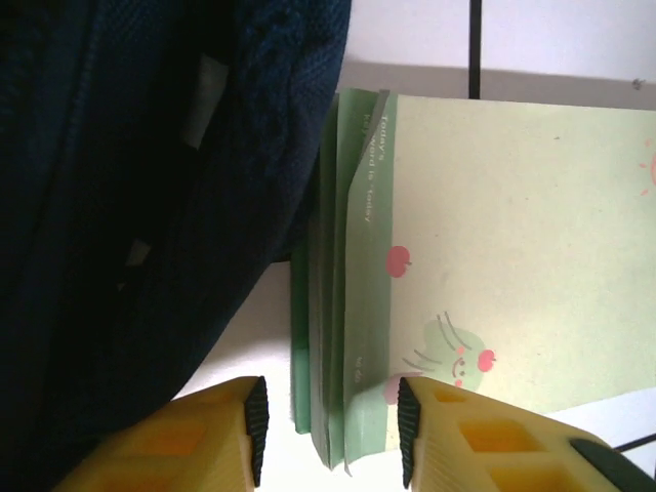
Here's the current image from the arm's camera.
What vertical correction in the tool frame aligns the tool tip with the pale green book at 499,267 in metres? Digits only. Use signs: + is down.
-0.020
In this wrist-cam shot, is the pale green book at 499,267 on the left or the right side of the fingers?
right
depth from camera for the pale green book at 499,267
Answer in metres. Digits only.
0.109
